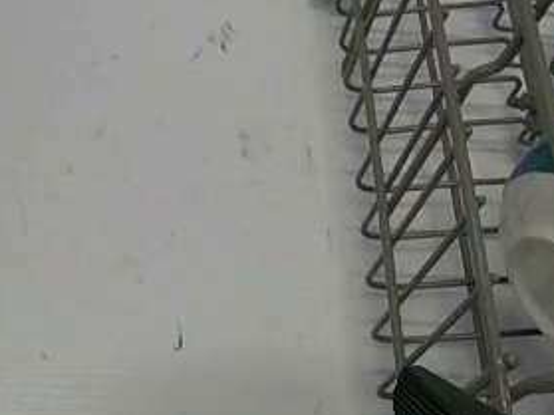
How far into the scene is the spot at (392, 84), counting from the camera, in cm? 52.3 cm.
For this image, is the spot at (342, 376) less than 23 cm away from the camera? No.
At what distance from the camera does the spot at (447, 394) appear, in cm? 12.6 cm.
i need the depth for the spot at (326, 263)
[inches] 17.4 in.
